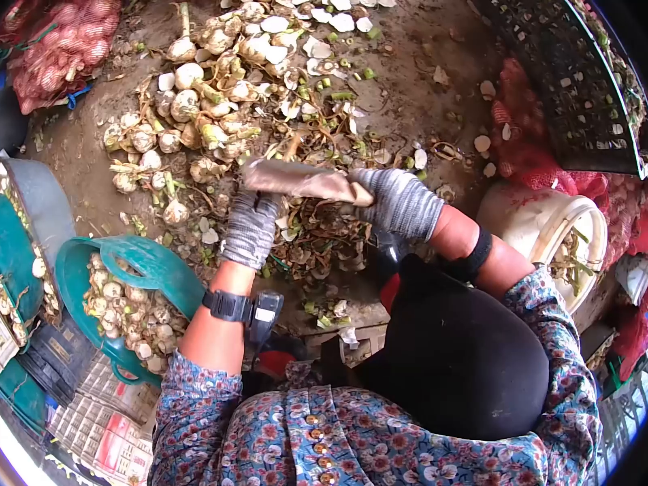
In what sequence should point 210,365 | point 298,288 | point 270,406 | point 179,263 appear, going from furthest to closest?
point 298,288
point 179,263
point 210,365
point 270,406

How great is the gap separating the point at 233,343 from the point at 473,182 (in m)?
0.557

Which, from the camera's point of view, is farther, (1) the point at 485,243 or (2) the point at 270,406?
(1) the point at 485,243

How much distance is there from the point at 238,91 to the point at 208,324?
0.363m

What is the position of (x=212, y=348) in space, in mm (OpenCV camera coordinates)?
(-135, 131, 265)

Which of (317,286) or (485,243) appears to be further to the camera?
(317,286)

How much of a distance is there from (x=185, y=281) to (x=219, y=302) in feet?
0.744

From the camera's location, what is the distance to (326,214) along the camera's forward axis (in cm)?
43.9

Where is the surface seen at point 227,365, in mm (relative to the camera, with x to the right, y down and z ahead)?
(-123, 160, 277)

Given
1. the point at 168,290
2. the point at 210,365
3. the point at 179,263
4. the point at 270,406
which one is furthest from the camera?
the point at 179,263

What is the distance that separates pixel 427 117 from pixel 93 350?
1.427 metres

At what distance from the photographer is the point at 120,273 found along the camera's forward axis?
0.295 m

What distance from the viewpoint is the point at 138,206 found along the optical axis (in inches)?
18.78

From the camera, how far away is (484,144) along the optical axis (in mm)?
416

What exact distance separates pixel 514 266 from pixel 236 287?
357 millimetres

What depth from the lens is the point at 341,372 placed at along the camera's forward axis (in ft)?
0.995

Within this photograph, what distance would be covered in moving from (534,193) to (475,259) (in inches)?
10.03

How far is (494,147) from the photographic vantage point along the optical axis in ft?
1.343

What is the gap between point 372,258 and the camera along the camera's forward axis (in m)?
0.510

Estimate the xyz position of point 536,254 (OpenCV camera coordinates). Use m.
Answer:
(0.339, 0.016, 0.287)

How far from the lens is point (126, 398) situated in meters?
0.586

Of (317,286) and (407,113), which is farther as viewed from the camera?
(317,286)

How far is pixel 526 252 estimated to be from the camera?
324mm
